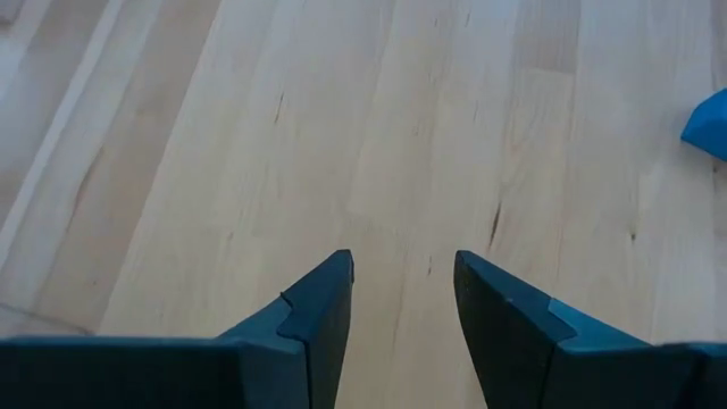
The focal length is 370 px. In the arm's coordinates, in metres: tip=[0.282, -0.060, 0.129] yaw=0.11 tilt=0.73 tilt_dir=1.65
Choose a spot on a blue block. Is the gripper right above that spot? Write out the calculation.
Blue block: pixel (709, 119)
Spot straight below the gripper: (378, 317)
Offset right in the picture: about 0.214 m
Offset up in the picture: about 0.117 m
Picture right, in the arm's axes = (cos(yaw), sin(yaw)) = (cos(0.11), sin(0.11)) = (0.994, 0.110)
Picture up, in the arm's axes = (-sin(yaw), cos(yaw)) = (-0.110, 0.994)
Move = offset right * picture right + offset up * picture up = 0.214 * (0.994, 0.110) + 0.117 * (-0.110, 0.994) = (0.200, 0.140) m
Goal = tip + move = (0.282, -0.060) + (0.200, 0.140) = (0.482, 0.080) m
Length of the move = sqrt(0.200^2 + 0.140^2) = 0.244 m
Lined up (within 0.02 m)? 0.244 >= 0.02, so no
